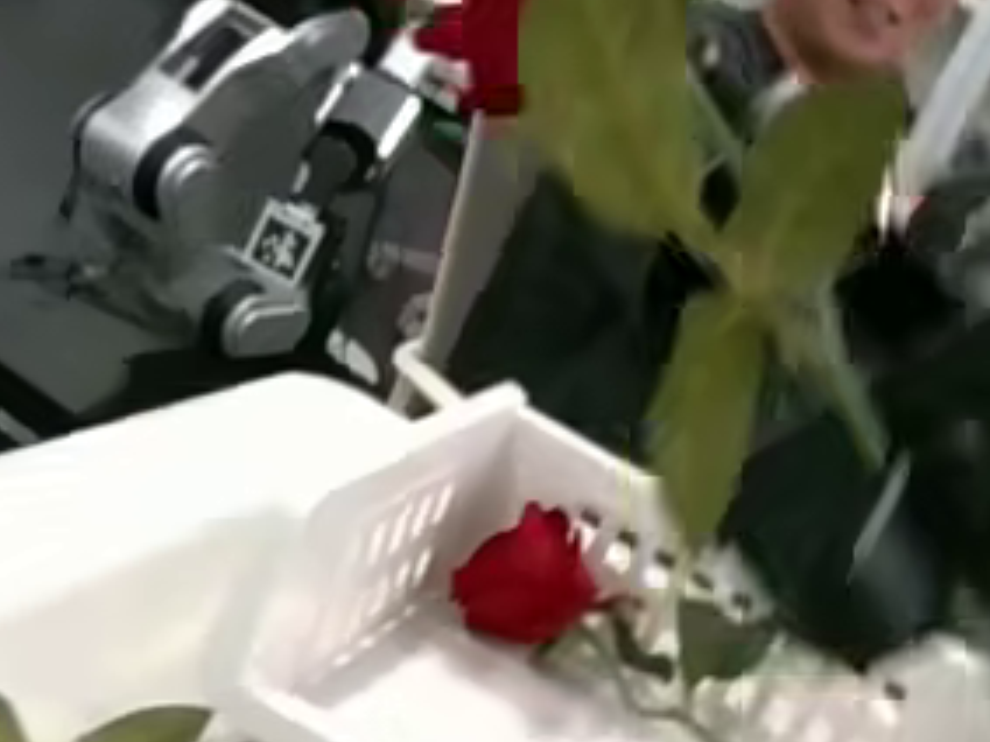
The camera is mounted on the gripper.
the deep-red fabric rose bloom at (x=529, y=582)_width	0.072 meters
